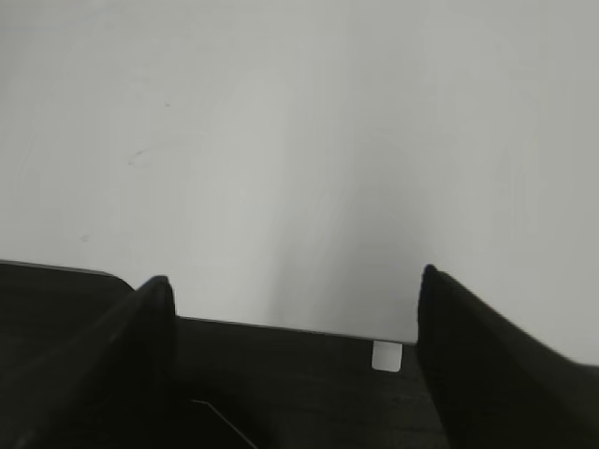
Are the camera and pixel (156, 25) separated by more than 500 mm? Write 1 for yes and 0 for no.
0

Relative to pixel (85, 337), how far back does pixel (366, 110) sit? Report lengths in millimeters.
298 mm

Camera distance of pixel (452, 103)? Report lengths in millimeters.
390 mm

Find the distance between pixel (91, 23) and the camera. Report lengths in millimeters.
410 mm

Based on this photo, what's the distance between pixel (452, 103) and pixel (514, 137)? Report lengths in millimeters.
57 mm

how far away is pixel (514, 137) from the camera in this shot
Report lengths in millimeters.
380 mm

What distance separates pixel (141, 30) from the camera? Report lengths in millimeters.
408 mm

